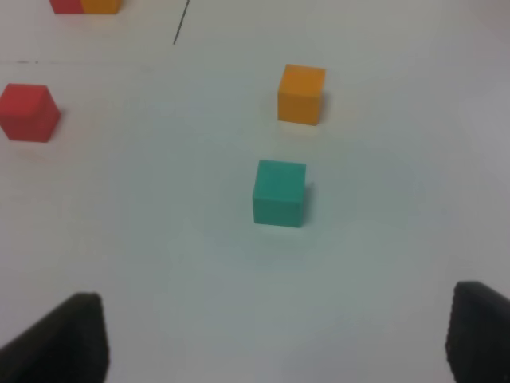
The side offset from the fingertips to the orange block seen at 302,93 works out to 4.3 cm to the right.
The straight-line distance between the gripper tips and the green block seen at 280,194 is 26.9 cm.
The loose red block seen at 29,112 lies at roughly 45.2 cm from the camera.
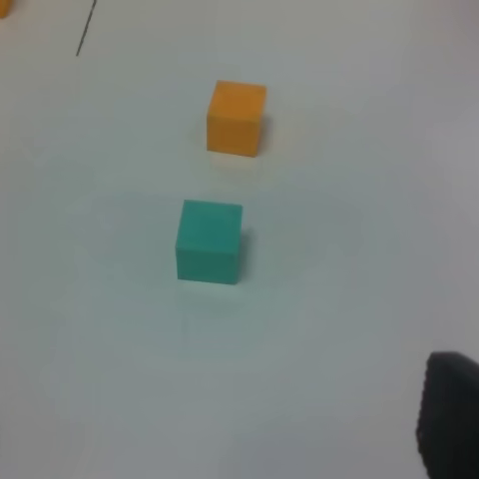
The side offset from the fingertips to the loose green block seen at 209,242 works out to 1.8 cm to the right.
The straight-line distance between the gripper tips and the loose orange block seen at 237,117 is 36.2 cm.
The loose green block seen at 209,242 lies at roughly 38.7 cm from the camera.
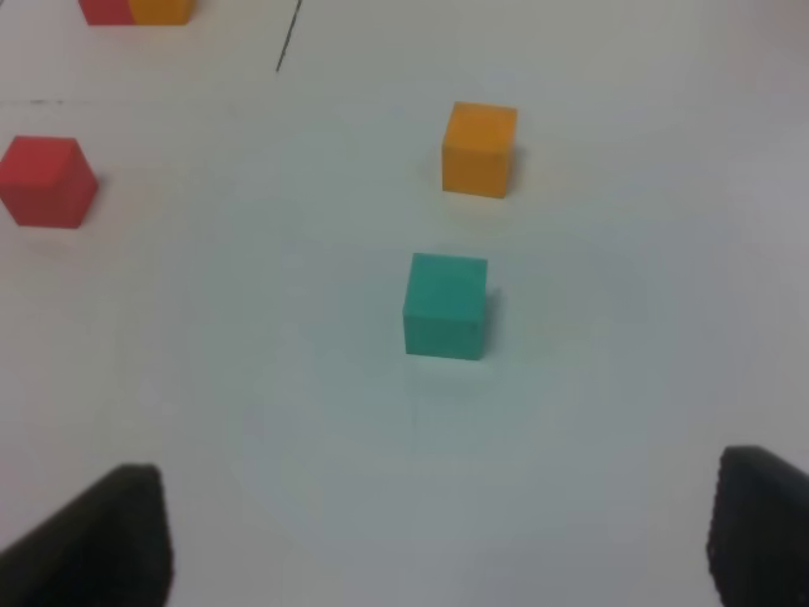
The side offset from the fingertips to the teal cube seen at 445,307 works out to 1.9 cm to the right.
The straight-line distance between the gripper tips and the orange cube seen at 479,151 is 36.0 cm.
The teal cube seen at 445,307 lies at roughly 38.7 cm from the camera.
